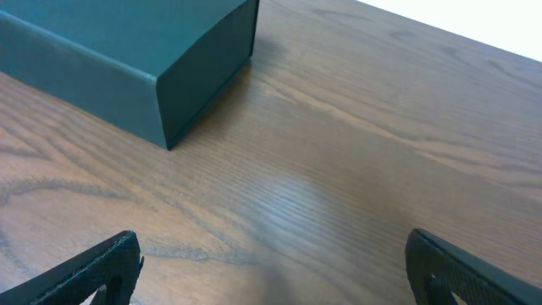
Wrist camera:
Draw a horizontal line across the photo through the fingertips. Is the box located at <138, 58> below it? no
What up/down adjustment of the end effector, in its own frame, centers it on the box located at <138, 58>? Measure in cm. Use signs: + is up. 5.0
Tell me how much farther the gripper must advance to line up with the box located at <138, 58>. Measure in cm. 13.4
